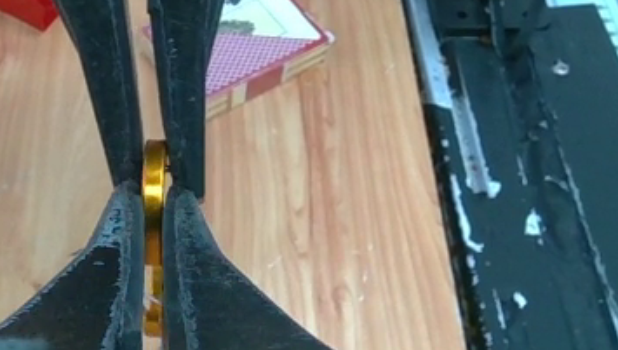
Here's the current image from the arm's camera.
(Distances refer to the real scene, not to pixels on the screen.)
Pixel (218, 237) from pixel (521, 242), distance?
=> about 6.1 inches
What's the depth to pixel (218, 237)?
=> about 15.4 inches
Distance of pixel (550, 126) from the lens?
=> about 17.9 inches
Depth to pixel (453, 204), please.
=> about 16.7 inches
Tell me the distance from the viewpoint to pixel (594, 211).
=> about 16.9 inches
From the camera, how far is pixel (223, 107)?
=> about 16.8 inches
Tell me how far into the scene pixel (479, 96) sits, measured from the camera.
=> about 18.2 inches
What's the as-the-crow-flies distance from pixel (550, 126) to pixel (594, 211)?
=> about 2.1 inches
